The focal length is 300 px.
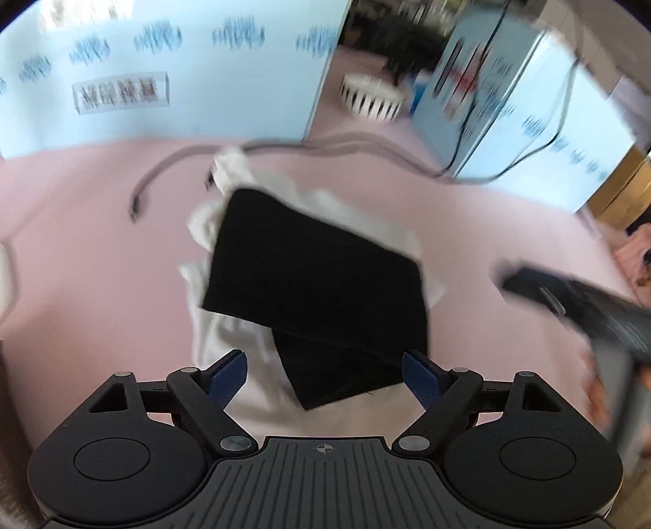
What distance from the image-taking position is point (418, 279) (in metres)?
0.269

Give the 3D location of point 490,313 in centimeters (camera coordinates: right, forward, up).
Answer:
(17.0, 28.5, -3.5)

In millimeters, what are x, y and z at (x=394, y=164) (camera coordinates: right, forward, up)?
(91, 390, 159)

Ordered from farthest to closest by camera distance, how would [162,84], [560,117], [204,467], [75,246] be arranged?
[560,117]
[162,84]
[75,246]
[204,467]

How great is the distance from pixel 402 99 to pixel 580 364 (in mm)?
491

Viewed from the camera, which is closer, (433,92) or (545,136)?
(545,136)

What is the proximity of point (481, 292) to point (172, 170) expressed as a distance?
0.357 metres

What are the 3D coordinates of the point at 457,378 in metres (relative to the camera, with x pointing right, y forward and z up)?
(0.046, 0.096, -0.035)

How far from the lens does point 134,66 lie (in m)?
0.210

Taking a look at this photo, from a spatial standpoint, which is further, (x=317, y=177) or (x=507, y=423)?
(x=317, y=177)

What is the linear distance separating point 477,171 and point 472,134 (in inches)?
2.68

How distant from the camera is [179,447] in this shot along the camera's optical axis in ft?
0.179

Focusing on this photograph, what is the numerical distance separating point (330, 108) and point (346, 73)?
0.250 m

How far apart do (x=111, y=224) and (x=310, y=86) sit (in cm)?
25.0

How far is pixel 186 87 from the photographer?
255 millimetres

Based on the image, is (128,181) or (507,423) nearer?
(507,423)

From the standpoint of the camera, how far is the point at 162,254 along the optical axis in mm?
223

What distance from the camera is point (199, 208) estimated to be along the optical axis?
0.256 meters

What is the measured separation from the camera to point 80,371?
0.154m

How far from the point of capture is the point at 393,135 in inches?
17.54

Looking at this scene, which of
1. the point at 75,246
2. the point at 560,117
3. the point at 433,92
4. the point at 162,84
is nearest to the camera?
the point at 75,246

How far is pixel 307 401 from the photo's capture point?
0.623ft

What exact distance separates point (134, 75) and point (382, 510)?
0.384 metres
